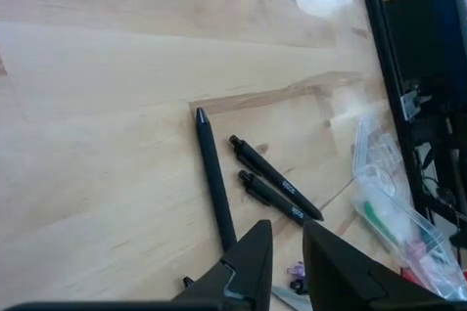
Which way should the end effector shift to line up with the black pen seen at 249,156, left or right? left
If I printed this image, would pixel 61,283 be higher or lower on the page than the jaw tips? Lower
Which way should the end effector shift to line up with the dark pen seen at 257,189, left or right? left
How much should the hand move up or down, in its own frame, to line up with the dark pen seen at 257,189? Down: 3.7 centimetres
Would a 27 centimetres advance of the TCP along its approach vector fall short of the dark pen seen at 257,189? No
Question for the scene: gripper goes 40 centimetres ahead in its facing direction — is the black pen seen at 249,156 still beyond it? No
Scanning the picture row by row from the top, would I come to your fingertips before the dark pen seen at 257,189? No
